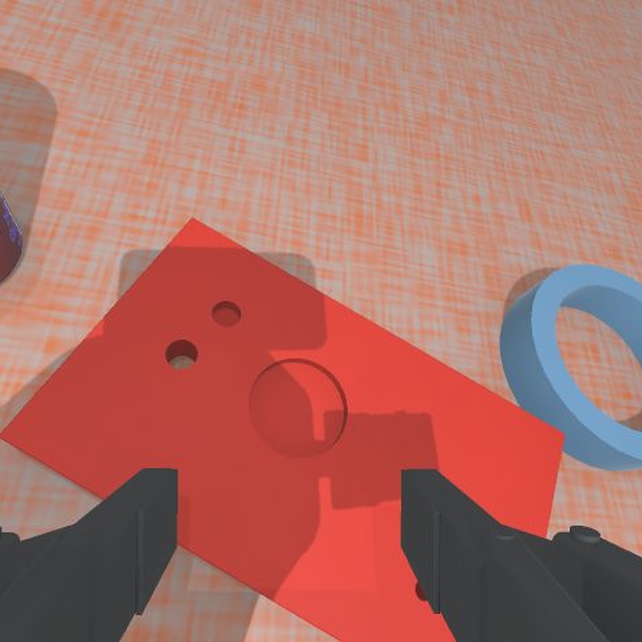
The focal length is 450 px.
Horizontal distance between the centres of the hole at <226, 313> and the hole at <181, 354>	2.5 centimetres
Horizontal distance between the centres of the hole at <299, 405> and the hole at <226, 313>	4.7 centimetres
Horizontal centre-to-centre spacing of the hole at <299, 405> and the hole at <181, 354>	4.9 centimetres
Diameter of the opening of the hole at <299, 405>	3.9 centimetres
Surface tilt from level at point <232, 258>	0°
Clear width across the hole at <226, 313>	1.2 centimetres
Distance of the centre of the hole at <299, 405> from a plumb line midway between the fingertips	4.0 centimetres
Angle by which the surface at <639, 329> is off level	90°
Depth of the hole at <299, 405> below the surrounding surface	0.5 centimetres
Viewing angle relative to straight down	30°
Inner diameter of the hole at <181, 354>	1.2 centimetres
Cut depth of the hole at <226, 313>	0.7 centimetres
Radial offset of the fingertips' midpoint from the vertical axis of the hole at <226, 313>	7.7 centimetres
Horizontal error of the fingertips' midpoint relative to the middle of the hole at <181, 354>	6.6 centimetres
